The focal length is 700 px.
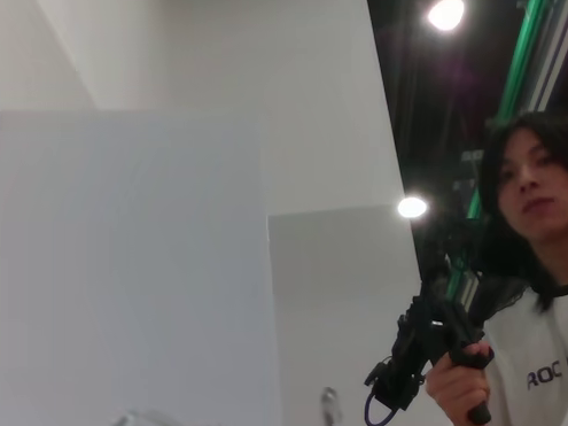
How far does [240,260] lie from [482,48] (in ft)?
13.326

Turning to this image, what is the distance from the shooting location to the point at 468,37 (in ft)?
14.951

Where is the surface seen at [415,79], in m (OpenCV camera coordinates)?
(0.934, -0.944, 4.948)

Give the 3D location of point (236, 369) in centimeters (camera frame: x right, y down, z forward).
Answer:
(-6.0, 20.1, 90.2)

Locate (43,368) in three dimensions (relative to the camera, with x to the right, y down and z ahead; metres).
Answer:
(-0.308, 0.198, 0.905)

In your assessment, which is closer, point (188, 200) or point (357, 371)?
point (188, 200)

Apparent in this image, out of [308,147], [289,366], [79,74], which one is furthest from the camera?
[308,147]

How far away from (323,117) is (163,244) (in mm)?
1695

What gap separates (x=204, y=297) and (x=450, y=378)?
0.348 metres

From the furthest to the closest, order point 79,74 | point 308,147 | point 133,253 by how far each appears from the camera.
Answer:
1. point 308,147
2. point 79,74
3. point 133,253

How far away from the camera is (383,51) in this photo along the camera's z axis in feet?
15.647

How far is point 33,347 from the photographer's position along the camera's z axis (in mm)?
921

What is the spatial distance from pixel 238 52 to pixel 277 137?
492mm

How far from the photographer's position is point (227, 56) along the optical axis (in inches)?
111.45

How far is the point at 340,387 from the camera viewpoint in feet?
6.539

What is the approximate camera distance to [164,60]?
281.6 cm

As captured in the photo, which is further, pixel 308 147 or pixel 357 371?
pixel 308 147

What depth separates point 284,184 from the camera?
2443 mm

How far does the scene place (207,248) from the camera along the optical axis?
1002 mm

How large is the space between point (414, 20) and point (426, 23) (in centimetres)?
7.9

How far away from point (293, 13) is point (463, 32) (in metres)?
1.936

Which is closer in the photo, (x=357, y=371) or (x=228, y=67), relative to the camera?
(x=357, y=371)

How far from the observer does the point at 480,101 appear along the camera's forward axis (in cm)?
505.7
